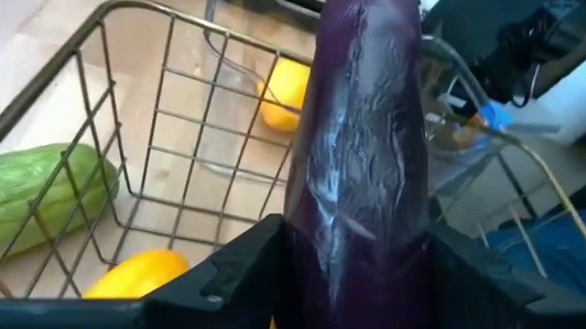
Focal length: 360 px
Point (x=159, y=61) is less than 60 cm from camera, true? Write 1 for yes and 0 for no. 1
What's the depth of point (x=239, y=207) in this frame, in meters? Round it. 0.27 m
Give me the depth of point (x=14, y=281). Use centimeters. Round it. 19 cm
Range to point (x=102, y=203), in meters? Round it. 0.21 m
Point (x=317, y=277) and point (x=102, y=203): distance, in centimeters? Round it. 18 cm
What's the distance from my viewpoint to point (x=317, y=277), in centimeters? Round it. 8 cm
